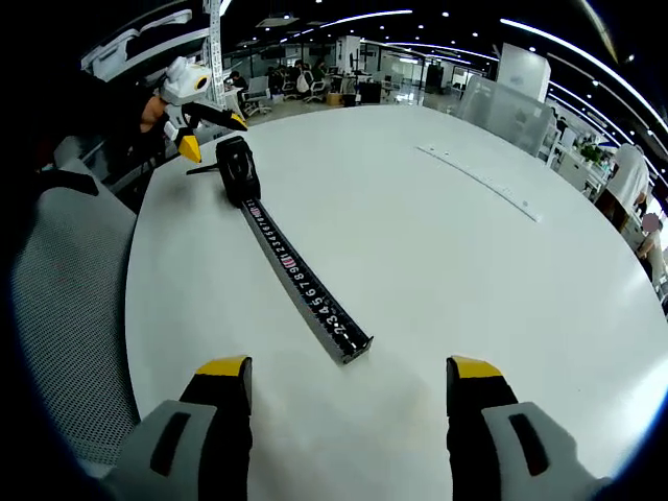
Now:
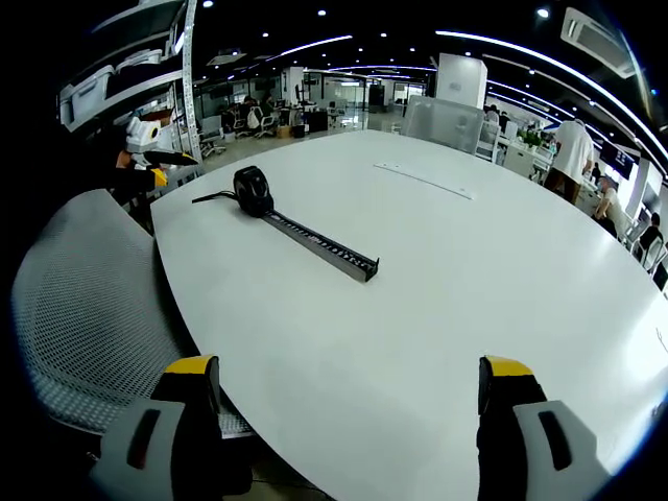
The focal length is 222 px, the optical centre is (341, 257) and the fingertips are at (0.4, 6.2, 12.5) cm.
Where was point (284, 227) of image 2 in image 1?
[257, 225]
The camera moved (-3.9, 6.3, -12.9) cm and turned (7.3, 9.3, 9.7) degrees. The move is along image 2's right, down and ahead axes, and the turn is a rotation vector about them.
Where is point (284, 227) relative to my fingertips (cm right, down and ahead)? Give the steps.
Match in image 1: (257, 225)
Lens distortion: small
Without the rotation = (257, 225) rotated by (-7.3, -9.3, -9.7) degrees = (211, 271)
Shift in x = 211 - 284 = -73 px
Pixels from centre = 211 - 341 = -130 px
Depth = (focal length * move right - pixels from centre * move ahead) / shift = (222 * (-3.9) - (-130) * (-12.9)) / (-73) = (-865.8 - 1677) / (-73) = -2542.8 / (-73) = 34.8 cm
Right of the camera ~ -9.3 cm
Down from the camera ~ -4.9 cm
Offset = (right, down, depth) - fingertips = (-9.3, -4.9, 34.8) - (0.4, 6.2, 12.5) = (-9.7, -11.1, 22.3) cm
If I closed now, would that point be between the fingertips? no
